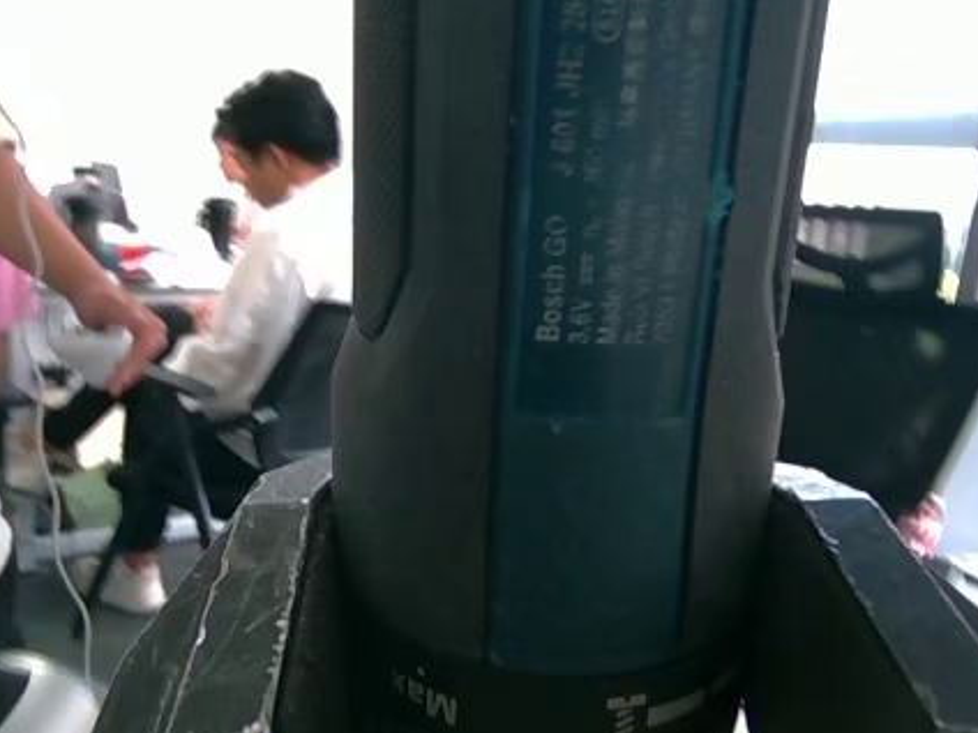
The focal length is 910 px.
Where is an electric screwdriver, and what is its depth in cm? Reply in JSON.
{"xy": [593, 1], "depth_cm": 5.8}
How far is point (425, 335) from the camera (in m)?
0.07
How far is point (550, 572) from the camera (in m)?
0.07
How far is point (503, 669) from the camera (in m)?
0.07
